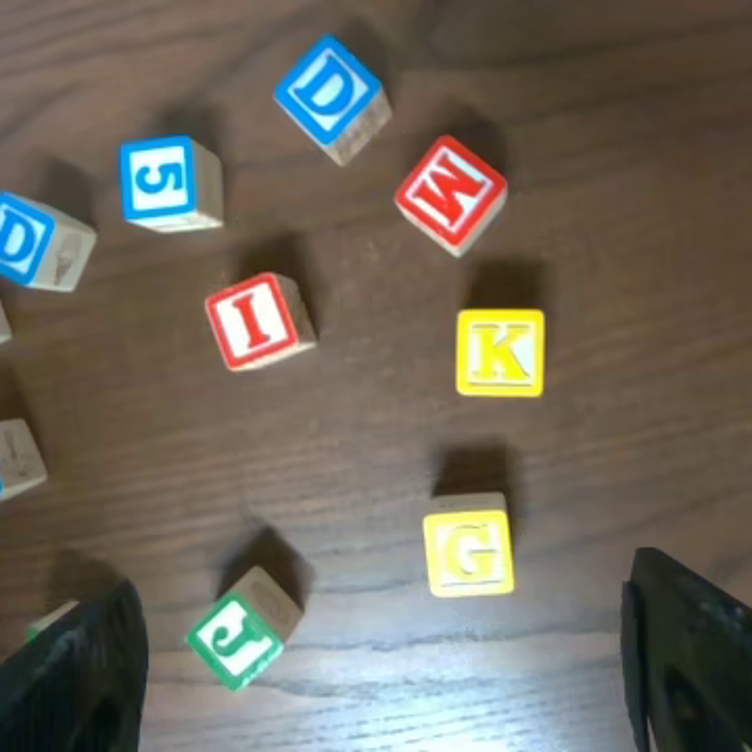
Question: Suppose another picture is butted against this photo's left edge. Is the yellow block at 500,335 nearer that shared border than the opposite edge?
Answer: no

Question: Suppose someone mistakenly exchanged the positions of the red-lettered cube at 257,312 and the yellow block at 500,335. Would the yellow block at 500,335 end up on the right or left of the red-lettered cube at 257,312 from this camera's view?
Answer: left

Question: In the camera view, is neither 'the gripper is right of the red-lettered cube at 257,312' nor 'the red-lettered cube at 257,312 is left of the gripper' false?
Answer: yes

